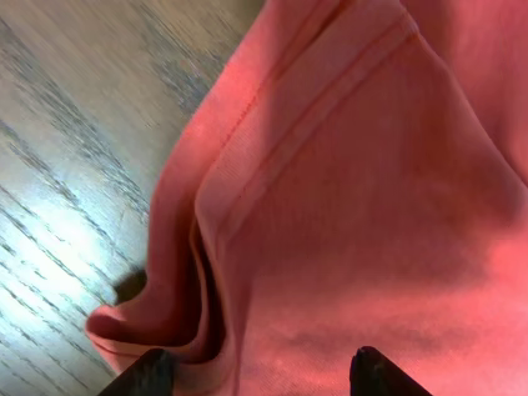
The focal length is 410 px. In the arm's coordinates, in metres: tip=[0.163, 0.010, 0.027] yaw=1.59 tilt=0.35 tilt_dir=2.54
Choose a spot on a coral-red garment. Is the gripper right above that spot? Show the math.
Coral-red garment: pixel (355, 231)
Spot straight below the gripper: (236, 311)
Offset right in the image ≈ 0.039 m
Offset up in the image ≈ 0.025 m
Image right, in the arm's axes = (cos(yaw), sin(yaw)) = (cos(1.59), sin(1.59)) = (-0.019, 1.000)
Image up, in the arm's axes = (-sin(yaw), cos(yaw)) = (-1.000, -0.019)
Move = offset right · image right + offset up · image up = 0.039 · (-0.019, 1.000) + 0.025 · (-1.000, -0.019) = (-0.026, 0.039) m
Target = tip + move = (0.163, 0.010) + (-0.026, 0.039) = (0.137, 0.049) m
Distance to move = √((-0.026)² + 0.039²) = 0.047 m
Lined up (within 0.02 m)? 0.047 ≥ 0.02, so no
